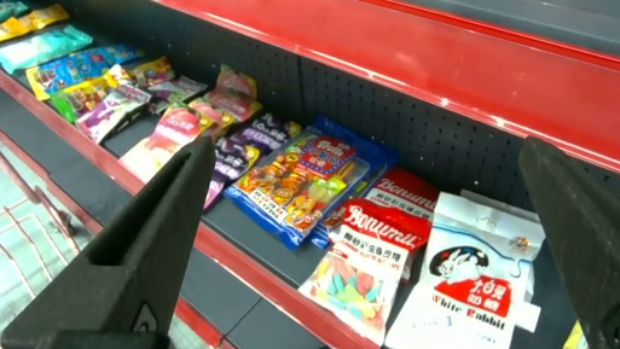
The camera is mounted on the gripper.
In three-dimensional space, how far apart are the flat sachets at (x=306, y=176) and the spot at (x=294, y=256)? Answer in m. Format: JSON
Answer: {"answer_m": 0.136}
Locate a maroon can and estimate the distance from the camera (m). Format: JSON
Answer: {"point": null, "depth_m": null}
